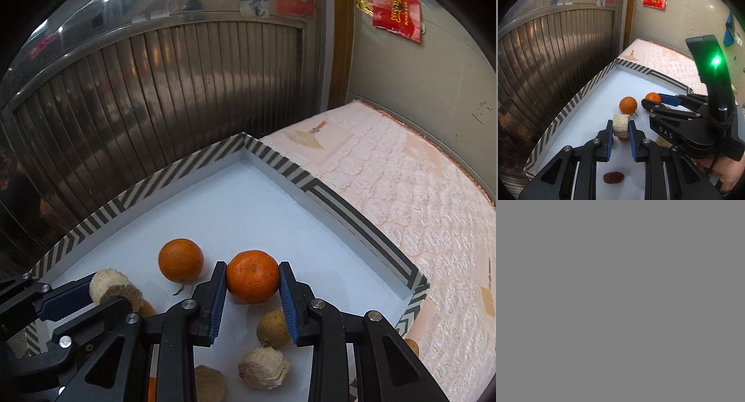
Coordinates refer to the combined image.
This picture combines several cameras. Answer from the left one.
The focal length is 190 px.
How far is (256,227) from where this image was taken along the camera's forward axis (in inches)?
6.29

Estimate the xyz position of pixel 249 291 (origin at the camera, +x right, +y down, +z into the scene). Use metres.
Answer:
(0.000, 0.040, 0.101)

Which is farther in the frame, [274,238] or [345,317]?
[274,238]

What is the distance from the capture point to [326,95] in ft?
1.577

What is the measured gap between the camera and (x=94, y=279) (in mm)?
82

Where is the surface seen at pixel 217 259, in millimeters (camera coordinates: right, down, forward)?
(-25, 31, 145)

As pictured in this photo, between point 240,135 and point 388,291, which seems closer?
point 388,291

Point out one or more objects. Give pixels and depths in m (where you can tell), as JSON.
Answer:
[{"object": "small brown fruit", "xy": [411, 346]}, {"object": "pink quilted mattress", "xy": [403, 185], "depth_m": 0.189}, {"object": "brown round fruit", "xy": [273, 328], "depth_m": 0.094}]

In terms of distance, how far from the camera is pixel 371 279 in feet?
0.406

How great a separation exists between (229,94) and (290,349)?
1.321 ft

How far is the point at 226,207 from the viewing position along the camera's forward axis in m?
0.174

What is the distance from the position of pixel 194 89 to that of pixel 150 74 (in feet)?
0.293

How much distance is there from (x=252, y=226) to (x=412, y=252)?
161mm

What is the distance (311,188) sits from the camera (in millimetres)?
151

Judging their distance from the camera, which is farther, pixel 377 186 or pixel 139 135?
pixel 139 135

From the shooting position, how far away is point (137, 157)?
271 millimetres

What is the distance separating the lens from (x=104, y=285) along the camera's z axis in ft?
0.264

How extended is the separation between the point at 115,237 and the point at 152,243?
48mm
